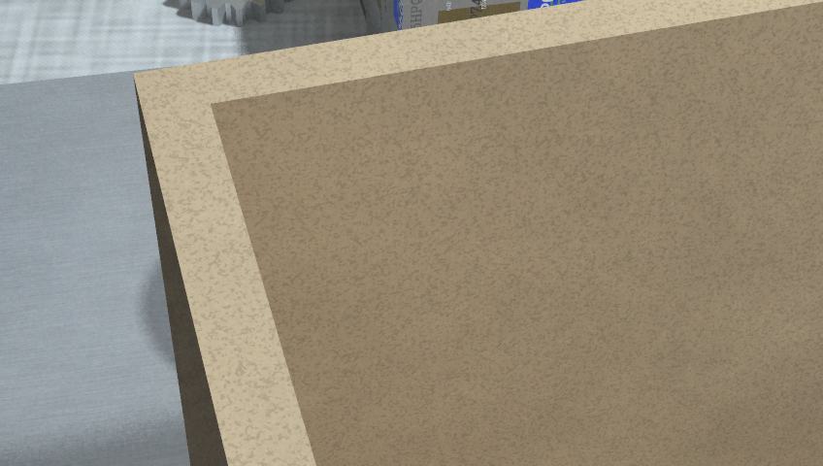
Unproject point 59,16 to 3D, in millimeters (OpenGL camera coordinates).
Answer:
(-130, 80, -555)

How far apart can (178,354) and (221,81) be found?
6.4 cm

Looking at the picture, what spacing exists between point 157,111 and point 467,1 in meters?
0.234

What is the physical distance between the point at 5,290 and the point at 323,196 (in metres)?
0.207

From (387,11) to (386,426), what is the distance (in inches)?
7.97

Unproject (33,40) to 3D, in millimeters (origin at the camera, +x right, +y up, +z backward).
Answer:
(-137, 70, -545)

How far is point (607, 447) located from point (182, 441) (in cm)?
12.2

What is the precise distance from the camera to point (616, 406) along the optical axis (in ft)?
1.173

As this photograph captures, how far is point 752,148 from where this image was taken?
0.306 meters

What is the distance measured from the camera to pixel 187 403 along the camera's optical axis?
0.297 metres

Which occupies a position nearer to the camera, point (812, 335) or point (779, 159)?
point (779, 159)

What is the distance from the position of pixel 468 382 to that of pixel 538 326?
0.021 meters

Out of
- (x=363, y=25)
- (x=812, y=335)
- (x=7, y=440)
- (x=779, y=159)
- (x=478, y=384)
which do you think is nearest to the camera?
(x=779, y=159)

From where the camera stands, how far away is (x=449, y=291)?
31.1 cm

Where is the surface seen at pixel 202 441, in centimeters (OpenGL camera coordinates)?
(-3.7, -3.7, -26.7)

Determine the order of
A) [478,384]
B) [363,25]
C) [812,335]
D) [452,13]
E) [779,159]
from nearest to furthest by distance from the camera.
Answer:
1. [779,159]
2. [478,384]
3. [812,335]
4. [452,13]
5. [363,25]

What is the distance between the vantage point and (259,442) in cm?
20.8

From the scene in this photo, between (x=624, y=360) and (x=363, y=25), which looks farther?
(x=363, y=25)

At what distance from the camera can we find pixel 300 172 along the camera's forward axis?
10.86 inches

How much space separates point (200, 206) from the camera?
24.1 centimetres

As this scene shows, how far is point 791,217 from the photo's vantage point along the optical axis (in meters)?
0.326

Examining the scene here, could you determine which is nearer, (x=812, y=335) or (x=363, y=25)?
(x=812, y=335)

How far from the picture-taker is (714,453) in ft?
1.263
